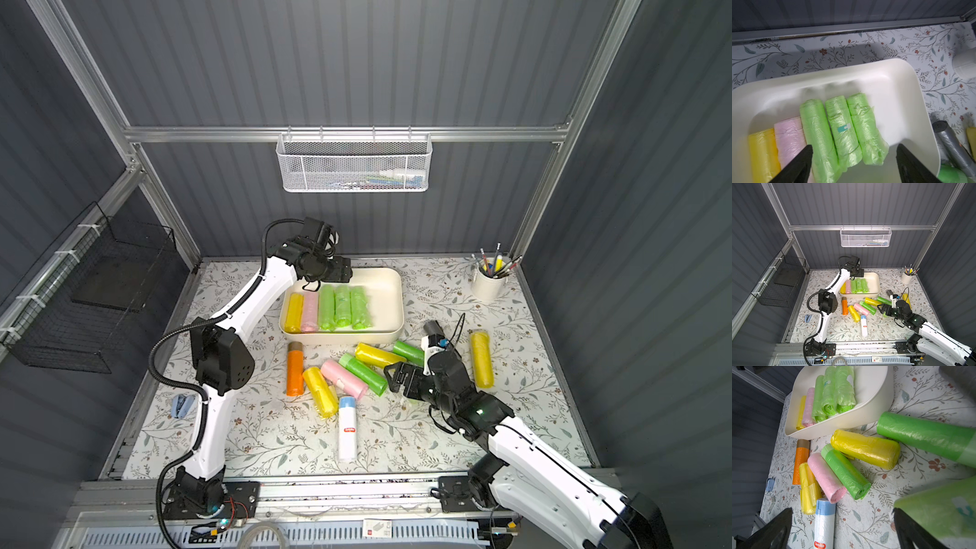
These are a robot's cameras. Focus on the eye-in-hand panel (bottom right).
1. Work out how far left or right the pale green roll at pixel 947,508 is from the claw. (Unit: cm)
right: 11.2 cm
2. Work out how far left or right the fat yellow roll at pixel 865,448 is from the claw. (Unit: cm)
right: 3.9 cm
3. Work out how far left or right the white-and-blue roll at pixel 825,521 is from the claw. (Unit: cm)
left: 4.3 cm
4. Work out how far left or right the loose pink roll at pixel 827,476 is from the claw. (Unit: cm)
left: 4.0 cm
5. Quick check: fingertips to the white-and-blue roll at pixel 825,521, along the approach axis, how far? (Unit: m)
0.080 m
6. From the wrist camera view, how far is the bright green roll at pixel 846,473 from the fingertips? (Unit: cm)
11.6 cm
